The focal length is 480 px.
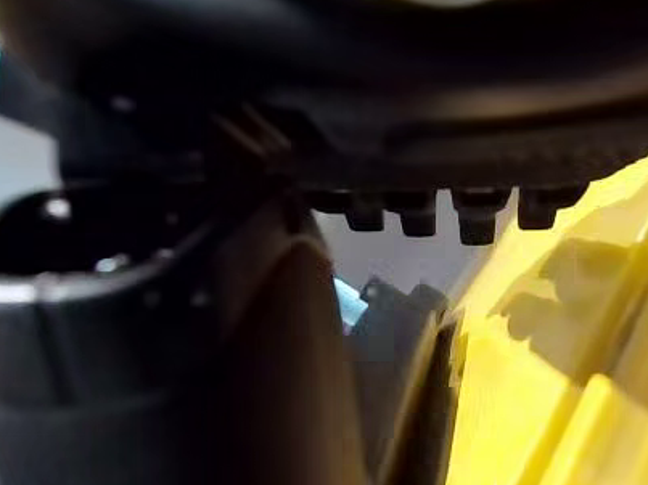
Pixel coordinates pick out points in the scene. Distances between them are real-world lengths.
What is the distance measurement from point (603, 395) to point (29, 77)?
0.315 feet

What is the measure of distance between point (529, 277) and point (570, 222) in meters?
0.02

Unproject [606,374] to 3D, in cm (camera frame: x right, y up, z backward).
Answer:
(5.1, -2.4, -8.0)

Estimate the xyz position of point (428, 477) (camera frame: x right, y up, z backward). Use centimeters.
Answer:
(2.1, -4.7, -9.3)

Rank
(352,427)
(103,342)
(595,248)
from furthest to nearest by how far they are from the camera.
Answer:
1. (595,248)
2. (352,427)
3. (103,342)

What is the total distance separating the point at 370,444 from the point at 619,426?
4.5 cm

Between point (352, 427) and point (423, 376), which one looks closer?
point (352, 427)

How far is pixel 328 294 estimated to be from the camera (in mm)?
64

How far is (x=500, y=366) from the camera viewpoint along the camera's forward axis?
4.35 inches

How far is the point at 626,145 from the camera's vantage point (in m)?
0.06

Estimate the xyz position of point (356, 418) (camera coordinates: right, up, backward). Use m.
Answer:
(0.005, -0.026, -0.070)

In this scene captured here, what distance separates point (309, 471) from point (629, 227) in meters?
0.08

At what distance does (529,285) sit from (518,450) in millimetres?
53

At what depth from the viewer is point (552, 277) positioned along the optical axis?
114mm

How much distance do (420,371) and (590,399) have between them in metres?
0.04

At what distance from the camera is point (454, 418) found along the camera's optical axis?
0.366 ft

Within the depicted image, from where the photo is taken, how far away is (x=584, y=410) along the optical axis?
7.9cm

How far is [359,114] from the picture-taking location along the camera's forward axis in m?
0.06

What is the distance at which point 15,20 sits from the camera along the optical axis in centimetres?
5.9

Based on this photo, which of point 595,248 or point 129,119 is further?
point 595,248

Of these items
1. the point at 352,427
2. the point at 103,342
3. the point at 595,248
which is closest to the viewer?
the point at 103,342

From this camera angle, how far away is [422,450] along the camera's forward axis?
9.5 centimetres
